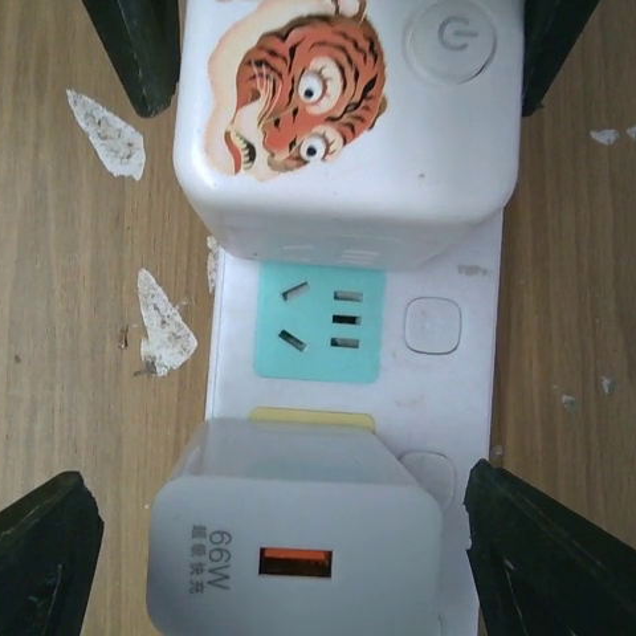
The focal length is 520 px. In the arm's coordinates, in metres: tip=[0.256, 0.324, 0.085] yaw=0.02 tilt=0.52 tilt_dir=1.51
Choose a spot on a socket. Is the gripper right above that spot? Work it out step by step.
Socket: at (318, 331)
Where the gripper would land: (283, 498)
Offset right in the picture ≈ 0.012 m
Offset up in the picture ≈ 0.033 m
Picture right, in the arm's axes = (cos(yaw), sin(yaw)) = (cos(0.02), sin(0.02)) = (1.000, 0.020)
Picture up, in the arm's axes = (-sin(yaw), cos(yaw)) = (-0.020, 1.000)
Move = offset right * picture right + offset up * picture up = 0.012 * (1.000, 0.020) + 0.033 * (-0.020, 1.000) = (0.011, 0.033) m
Goal = tip + move = (0.256, 0.324) + (0.011, 0.033) = (0.267, 0.357) m
Distance to move = sqrt(0.011^2 + 0.033^2) = 0.035 m
Lined up (within 0.02 m)? 0.035 >= 0.02, so no
